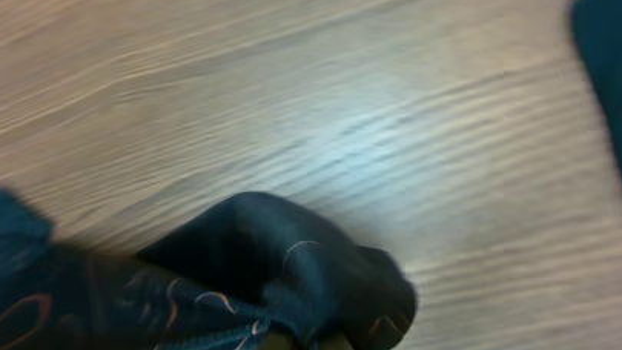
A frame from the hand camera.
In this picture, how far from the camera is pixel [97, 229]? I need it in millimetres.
Somewhere near 431 mm.
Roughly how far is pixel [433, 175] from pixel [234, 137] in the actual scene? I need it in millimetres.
My estimate is 165 mm.
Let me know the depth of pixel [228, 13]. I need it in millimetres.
426 mm.
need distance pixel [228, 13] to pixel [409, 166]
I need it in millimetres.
Close to 203 mm.
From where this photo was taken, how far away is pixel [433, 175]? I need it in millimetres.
Maybe 385 mm.
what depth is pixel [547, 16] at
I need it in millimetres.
The depth is 380 mm.
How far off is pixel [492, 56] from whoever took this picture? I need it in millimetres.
About 385 mm.
